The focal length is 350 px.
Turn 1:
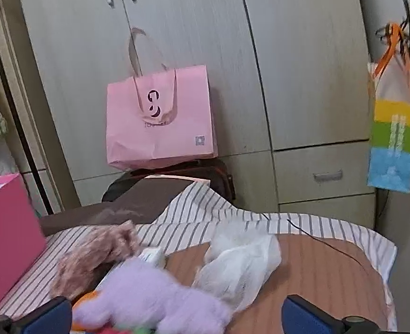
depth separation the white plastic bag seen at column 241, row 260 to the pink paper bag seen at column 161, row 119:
68.3 cm
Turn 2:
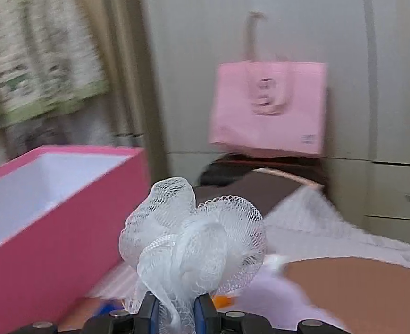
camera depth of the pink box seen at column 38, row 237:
28.6 cm
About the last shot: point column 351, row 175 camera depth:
104.1 cm
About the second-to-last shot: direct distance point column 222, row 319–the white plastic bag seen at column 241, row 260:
5.5 cm
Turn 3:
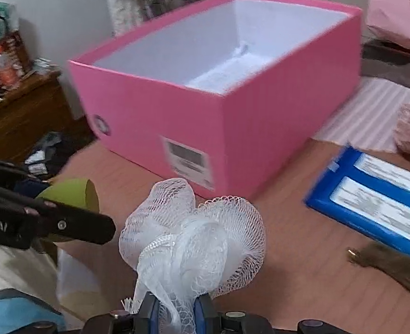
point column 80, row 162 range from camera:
39.2 cm
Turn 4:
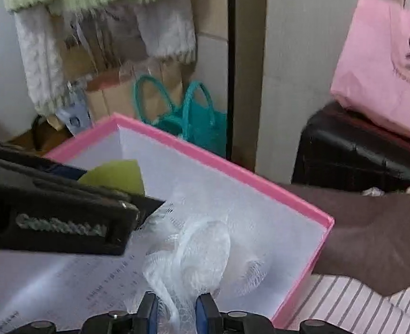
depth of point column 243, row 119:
123.2 cm
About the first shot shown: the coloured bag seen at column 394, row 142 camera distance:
61.6 cm
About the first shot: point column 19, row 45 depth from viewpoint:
120.3 cm
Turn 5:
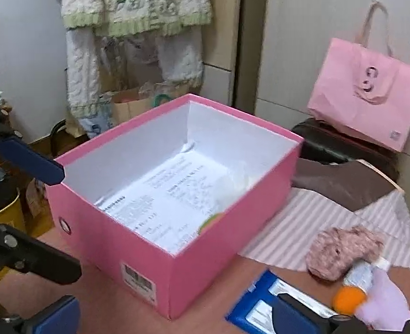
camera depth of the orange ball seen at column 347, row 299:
34.8 cm
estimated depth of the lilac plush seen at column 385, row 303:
32.2 cm
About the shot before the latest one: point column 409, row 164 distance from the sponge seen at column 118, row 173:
67.3 cm
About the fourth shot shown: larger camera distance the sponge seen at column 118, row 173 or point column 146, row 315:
the sponge seen at column 118, row 173
